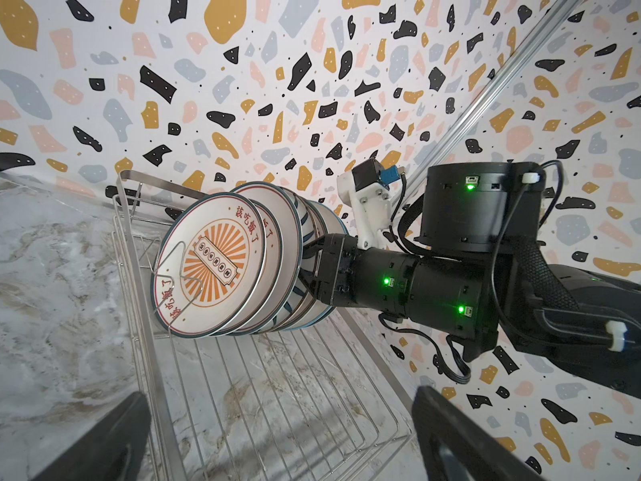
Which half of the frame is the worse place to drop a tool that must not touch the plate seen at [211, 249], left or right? left
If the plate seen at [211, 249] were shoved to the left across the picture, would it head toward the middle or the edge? the edge
